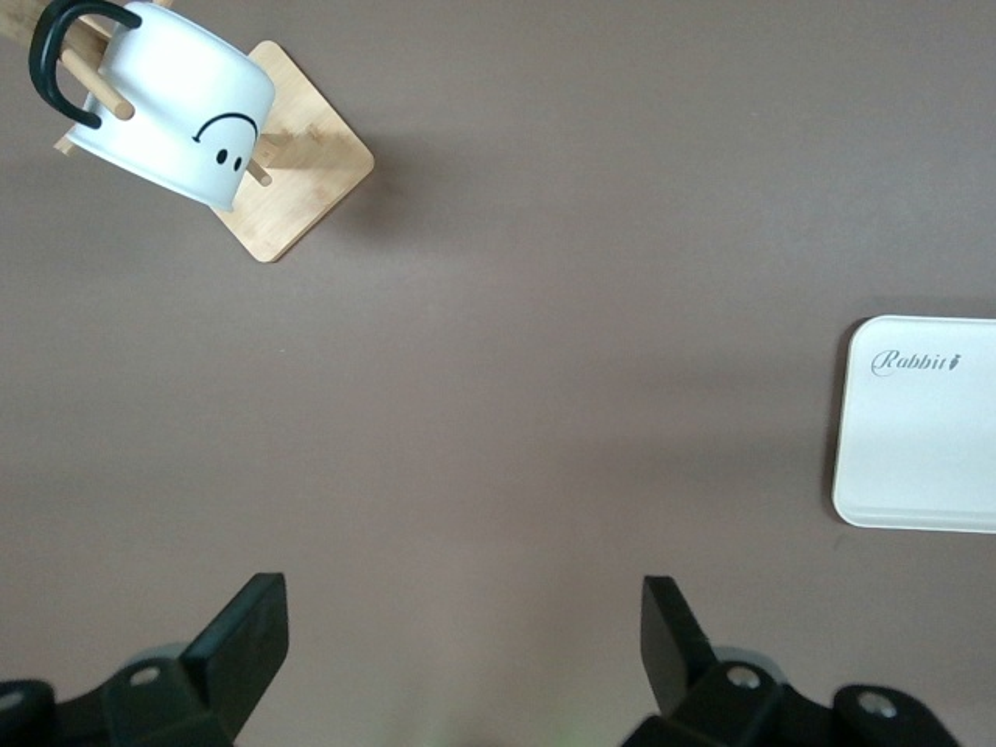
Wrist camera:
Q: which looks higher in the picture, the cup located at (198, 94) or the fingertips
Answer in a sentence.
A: The cup located at (198, 94) is higher in the picture.
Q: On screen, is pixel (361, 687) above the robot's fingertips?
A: No.
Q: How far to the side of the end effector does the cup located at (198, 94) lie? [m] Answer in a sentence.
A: Centering the tool tip on the cup located at (198, 94) calls for a sideways translation of 0.158 metres left.
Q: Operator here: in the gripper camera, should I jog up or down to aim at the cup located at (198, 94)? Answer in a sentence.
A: In the camera picture, the jaws need to travel toward the cup located at (198, 94) by going up.
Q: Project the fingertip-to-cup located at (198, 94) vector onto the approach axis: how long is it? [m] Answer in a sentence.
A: Projected onto the approach axis, the distance from the fingertips to the cup located at (198, 94) comes to 0.184 metres.
